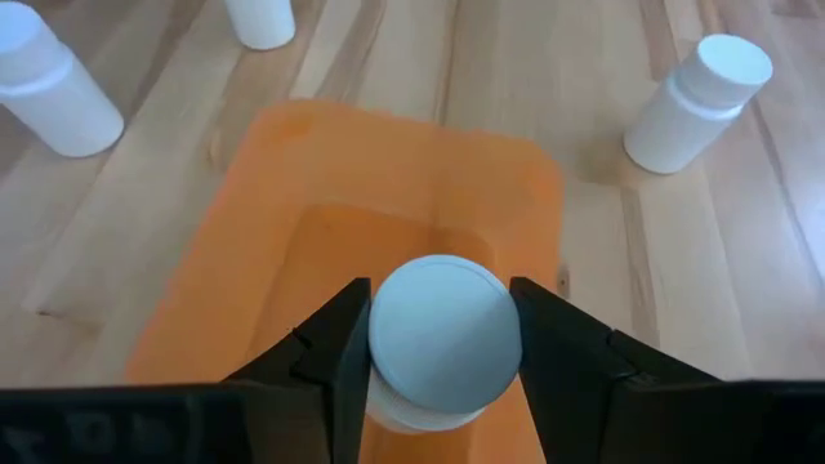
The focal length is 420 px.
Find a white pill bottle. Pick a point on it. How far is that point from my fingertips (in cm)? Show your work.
Where the fingertips would meet: pixel (449, 303), depth: about 10.9 cm
White pill bottle: pixel (444, 338), depth: about 8.9 cm
Ahead = object depth - fingertip depth = 8.9 - 10.9 = -2.0 cm
Right of the fingertips: about -0.3 cm
Down from the fingertips: about 0.4 cm
Straight-line distance = sqrt(ahead^2 + right^2 + down^2) = sqrt((-2.0)^2 + (-0.3)^2 + 0.4^2) = 2.1 cm
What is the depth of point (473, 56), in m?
0.294
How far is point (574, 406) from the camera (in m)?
0.074
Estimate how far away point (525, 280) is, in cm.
10.5
